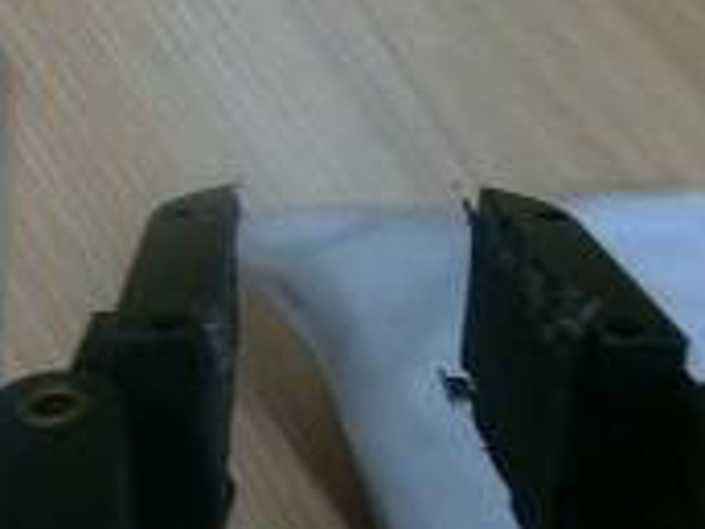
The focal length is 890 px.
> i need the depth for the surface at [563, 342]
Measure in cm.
It's 7.9 cm away.
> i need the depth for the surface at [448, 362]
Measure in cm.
It's 15.2 cm away.
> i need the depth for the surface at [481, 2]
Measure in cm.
It's 18.0 cm away.
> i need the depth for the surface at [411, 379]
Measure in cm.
It's 15.2 cm away.
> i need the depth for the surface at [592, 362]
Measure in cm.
It's 7.6 cm away.
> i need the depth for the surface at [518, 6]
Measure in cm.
It's 18.1 cm away.
